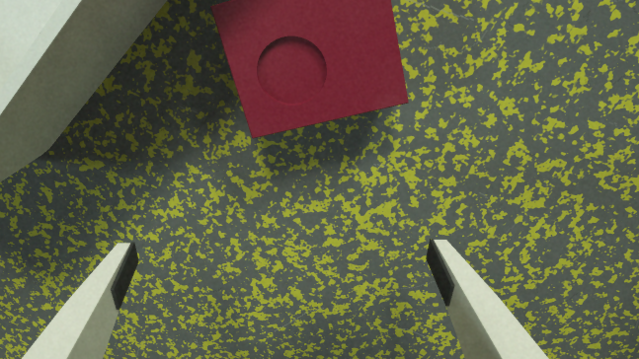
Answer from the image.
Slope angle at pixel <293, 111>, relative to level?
Approx. 0°.
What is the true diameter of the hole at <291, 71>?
Approx. 29 millimeters.
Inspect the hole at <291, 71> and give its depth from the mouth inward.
Approx. 3 millimeters.
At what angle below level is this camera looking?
Approx. 63°.
